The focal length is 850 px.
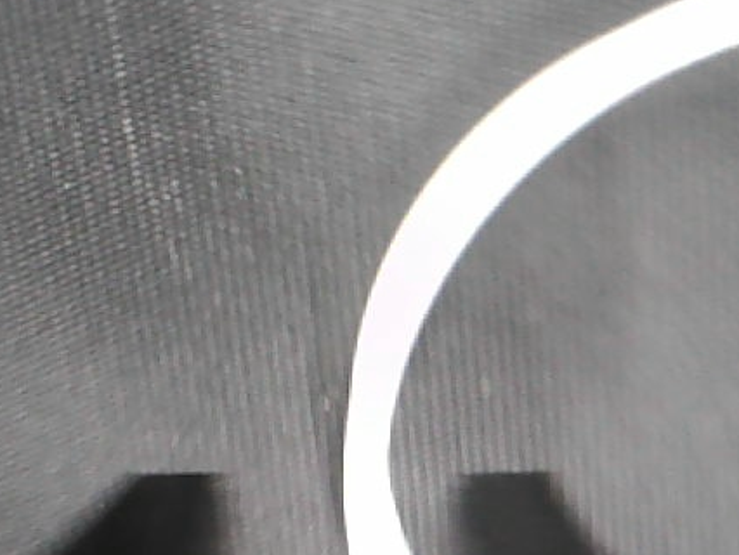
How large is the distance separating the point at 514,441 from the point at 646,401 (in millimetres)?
25

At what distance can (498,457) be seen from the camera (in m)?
0.165

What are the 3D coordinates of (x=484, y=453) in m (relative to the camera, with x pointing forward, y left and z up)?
(0.165, -0.022, -0.034)

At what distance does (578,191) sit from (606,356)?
0.031 metres

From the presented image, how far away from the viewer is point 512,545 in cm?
8.8

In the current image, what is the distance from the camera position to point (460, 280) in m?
0.161

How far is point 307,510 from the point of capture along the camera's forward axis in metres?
0.162

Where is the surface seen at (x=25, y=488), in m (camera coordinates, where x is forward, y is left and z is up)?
(0.163, 0.066, -0.041)

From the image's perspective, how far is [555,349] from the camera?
15.8cm

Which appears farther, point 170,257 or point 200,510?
point 170,257

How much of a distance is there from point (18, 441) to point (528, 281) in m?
0.100

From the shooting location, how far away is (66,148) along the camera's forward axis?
6.16 inches

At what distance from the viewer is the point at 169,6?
0.147 m

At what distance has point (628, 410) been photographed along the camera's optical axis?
16.1 cm

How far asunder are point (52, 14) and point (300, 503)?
0.322 ft

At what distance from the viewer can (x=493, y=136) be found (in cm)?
15.3

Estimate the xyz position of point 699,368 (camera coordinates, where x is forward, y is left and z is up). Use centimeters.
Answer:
(16.0, -6.0, -1.7)

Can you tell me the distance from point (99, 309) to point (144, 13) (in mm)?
53

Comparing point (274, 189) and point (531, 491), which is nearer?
point (531, 491)

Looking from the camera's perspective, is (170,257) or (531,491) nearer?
(531,491)
